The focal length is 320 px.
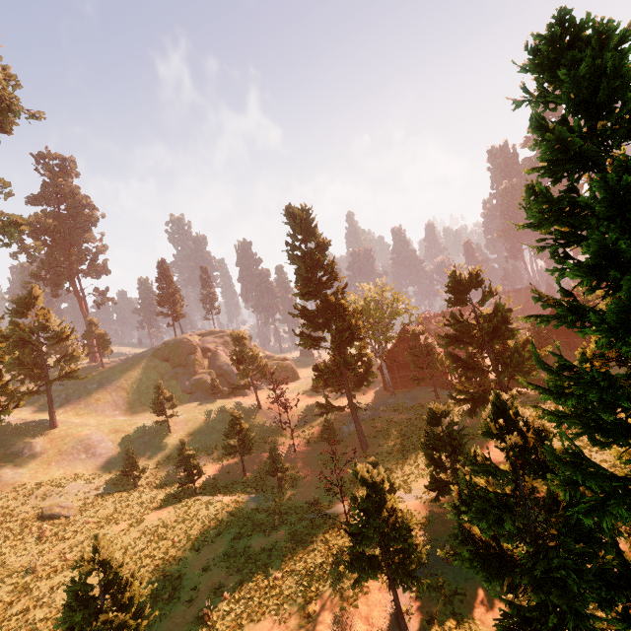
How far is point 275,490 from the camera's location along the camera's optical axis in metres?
26.4

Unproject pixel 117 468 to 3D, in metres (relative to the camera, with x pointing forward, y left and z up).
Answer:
(31.67, 19.84, -15.39)

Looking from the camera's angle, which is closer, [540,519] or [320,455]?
[540,519]

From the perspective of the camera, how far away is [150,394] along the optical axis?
48.0 metres

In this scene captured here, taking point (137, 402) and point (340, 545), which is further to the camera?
point (137, 402)

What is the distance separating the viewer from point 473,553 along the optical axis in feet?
30.0

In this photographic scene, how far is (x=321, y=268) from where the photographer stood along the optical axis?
29.6m

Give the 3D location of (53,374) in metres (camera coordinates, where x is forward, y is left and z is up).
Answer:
(52.19, 43.30, -9.70)

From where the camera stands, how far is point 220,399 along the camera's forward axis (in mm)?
48125

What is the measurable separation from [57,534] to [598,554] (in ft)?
94.7

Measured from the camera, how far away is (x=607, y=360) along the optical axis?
7098mm

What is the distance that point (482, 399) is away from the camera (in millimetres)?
21812

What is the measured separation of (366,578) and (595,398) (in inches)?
398

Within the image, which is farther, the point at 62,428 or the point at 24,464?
the point at 62,428

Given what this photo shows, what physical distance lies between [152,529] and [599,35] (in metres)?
29.4

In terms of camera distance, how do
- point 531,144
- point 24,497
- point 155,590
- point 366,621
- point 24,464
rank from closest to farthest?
point 531,144, point 366,621, point 155,590, point 24,497, point 24,464

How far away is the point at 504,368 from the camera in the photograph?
20.2 metres

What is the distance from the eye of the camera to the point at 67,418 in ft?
134

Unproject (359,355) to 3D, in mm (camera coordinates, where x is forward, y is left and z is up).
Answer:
(31750, -4415, -4018)

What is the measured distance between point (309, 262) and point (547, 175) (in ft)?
78.3

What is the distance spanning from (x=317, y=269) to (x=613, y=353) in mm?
24205

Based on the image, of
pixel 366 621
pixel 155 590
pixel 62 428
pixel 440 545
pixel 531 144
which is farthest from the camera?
pixel 62 428

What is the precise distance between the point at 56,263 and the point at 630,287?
7419 centimetres
